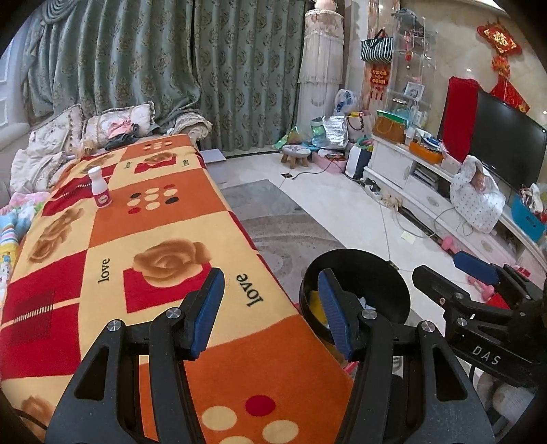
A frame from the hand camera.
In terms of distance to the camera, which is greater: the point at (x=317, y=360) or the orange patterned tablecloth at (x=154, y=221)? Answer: the orange patterned tablecloth at (x=154, y=221)
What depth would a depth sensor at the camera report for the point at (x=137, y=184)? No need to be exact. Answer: 21 inches
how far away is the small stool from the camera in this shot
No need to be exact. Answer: 72 inches
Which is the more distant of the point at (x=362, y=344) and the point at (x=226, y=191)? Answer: the point at (x=226, y=191)
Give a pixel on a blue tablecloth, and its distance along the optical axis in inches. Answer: not in the image
